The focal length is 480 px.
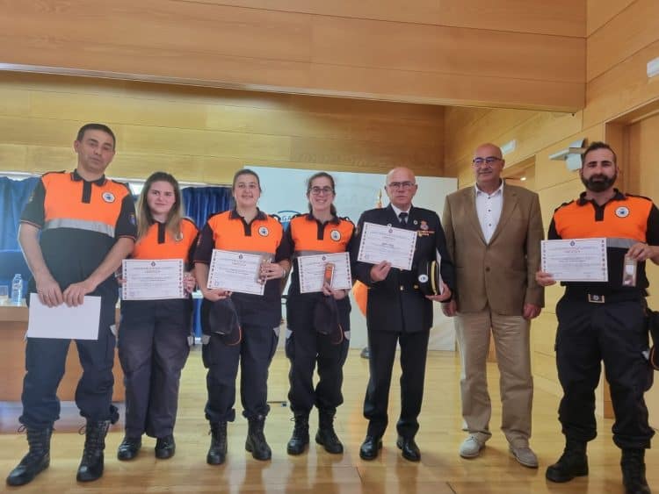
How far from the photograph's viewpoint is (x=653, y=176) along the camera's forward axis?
3.33m

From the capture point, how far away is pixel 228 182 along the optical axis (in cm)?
666

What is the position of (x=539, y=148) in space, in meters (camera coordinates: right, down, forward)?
(1.95, -0.91, 4.42)

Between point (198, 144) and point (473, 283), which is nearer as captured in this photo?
point (473, 283)

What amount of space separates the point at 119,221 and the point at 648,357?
8.58 ft

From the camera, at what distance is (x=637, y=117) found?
3418 mm

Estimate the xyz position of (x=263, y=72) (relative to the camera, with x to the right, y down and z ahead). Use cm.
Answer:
(-50, -131, 356)

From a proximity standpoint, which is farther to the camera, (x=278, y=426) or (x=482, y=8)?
(x=482, y=8)

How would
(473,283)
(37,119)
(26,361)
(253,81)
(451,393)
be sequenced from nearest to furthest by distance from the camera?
(26,361), (473,283), (253,81), (451,393), (37,119)

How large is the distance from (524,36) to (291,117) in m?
3.58

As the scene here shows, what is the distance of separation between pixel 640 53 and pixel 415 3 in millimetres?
1638

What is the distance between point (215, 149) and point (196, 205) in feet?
2.71

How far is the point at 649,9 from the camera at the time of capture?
3203 millimetres

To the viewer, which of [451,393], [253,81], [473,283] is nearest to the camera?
[473,283]

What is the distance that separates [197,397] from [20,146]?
4608mm

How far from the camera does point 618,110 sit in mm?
3436

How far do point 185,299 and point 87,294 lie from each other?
0.48 metres

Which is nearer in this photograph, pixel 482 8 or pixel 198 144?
pixel 482 8

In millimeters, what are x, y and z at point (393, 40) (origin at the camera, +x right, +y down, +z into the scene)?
(495, -1604, 3707)

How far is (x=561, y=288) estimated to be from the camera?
3967mm

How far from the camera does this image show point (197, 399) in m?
3.84

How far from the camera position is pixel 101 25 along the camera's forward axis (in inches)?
133

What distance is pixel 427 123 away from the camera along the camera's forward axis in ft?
22.6
